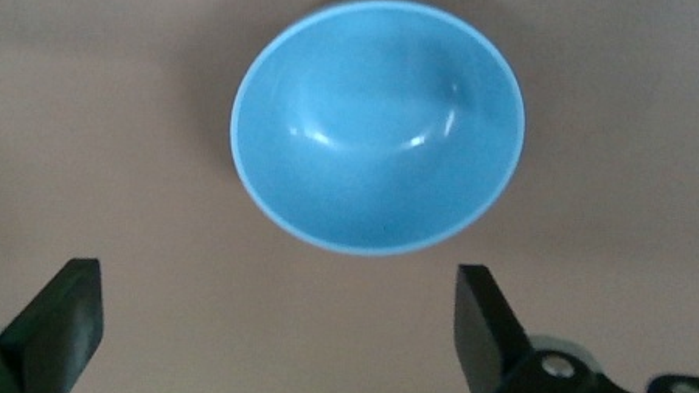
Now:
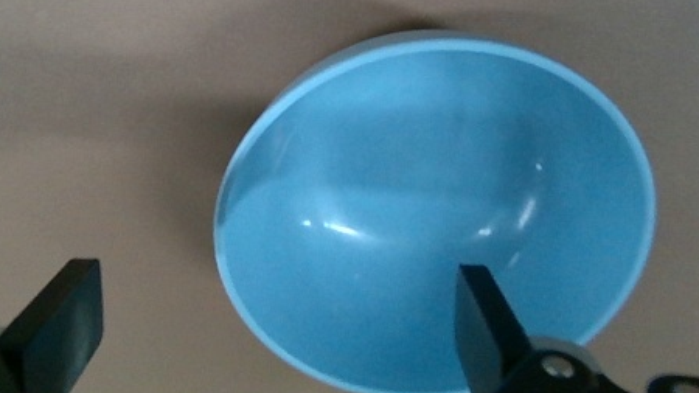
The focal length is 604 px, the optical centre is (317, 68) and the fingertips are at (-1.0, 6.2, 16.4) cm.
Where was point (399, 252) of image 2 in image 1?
[359, 154]
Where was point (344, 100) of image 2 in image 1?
[317, 43]
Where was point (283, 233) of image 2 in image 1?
[278, 140]
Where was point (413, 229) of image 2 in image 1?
[368, 137]
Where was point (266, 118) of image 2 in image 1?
[263, 56]
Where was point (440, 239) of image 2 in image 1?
[388, 145]
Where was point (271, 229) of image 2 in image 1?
[269, 136]
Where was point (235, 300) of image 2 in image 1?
[245, 183]
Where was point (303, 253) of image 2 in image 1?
[292, 154]
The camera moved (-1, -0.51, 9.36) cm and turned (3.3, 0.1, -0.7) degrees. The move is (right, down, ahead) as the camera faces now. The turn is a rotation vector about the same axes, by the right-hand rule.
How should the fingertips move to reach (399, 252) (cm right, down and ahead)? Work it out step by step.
Same point in image 1: (359, 154)
Lens distortion: small
Corrected for the turn = (359, 154) rotated by (-3.3, -0.1, 0.7) degrees = (357, 190)
Parallax in y = 190 - 252 = -62 px
Pixels from centre = 190 - 68 = 122 px
Depth = (focal length × move down - pixels from centre × move ahead) / parallax = (604 × (-0.51) - 122 × 9.36) / (-62) = (-308.04 - 1141.92) / (-62) = -1449.96 / (-62) = 23.4 cm
Right of the camera = (x - centre x) × depth / focal length = (399 - 317) × 23.4 / 604 = 3.2 cm
Down from the camera = (y - centre y) × depth / focal length = (252 - 68) × 23.4 / 604 = 7.1 cm
From the fingertips = (right, down, depth) - fingertips = (3.2, 7.1, 23.4) - (-1.0, 6.2, 16.4) = (4.2, 0.9, 7.0) cm
Would the fingertips close on that exact spot? no
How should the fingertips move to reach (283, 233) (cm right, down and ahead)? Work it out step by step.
Same point in image 1: (278, 140)
Lens distortion: small
Corrected for the turn = (278, 140) rotated by (-3.3, -0.1, 0.7) degrees = (276, 175)
Parallax in y = 175 - 233 = -58 px
Pixels from centre = 175 - 68 = 107 px
Depth = (focal length × move down - pixels from centre × move ahead) / parallax = (604 × (-0.51) - 107 × 9.36) / (-58) = (-308.04 - 1001.52) / (-58) = -1309.56 / (-58) = 22.6 cm
Right of the camera = (x - centre x) × depth / focal length = (283 - 317) × 22.6 / 604 = -1.3 cm
Down from the camera = (y - centre y) × depth / focal length = (233 - 68) × 22.6 / 604 = 6.2 cm
From the fingertips = (right, down, depth) - fingertips = (-1.3, 6.2, 22.6) - (-1.0, 6.2, 16.4) = (-0.3, 0.0, 6.2) cm
Would the fingertips close on that exact spot? no
